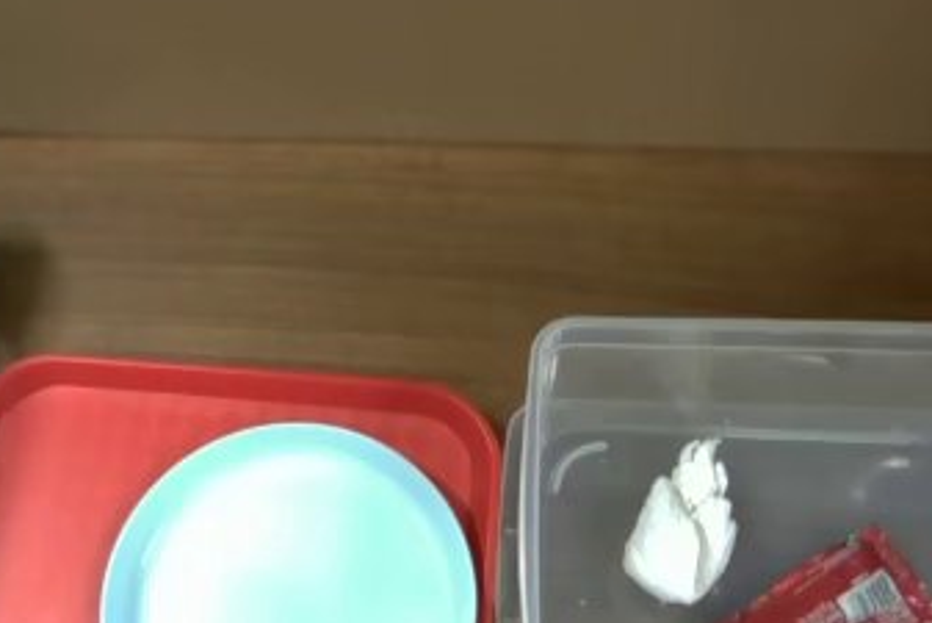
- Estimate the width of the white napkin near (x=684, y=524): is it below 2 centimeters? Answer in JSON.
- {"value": false}
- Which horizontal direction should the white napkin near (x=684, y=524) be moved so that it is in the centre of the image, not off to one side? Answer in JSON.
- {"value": "left"}
